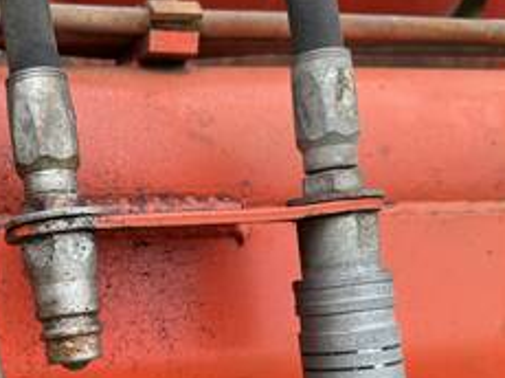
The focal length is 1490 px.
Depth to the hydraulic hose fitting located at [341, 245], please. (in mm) 540 millimeters
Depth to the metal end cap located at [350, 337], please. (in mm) 532 millimeters
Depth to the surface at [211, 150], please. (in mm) 596 millimeters
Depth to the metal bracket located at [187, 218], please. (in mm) 540 millimeters
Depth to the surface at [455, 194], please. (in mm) 624 millimeters
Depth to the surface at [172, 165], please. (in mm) 589 millimeters
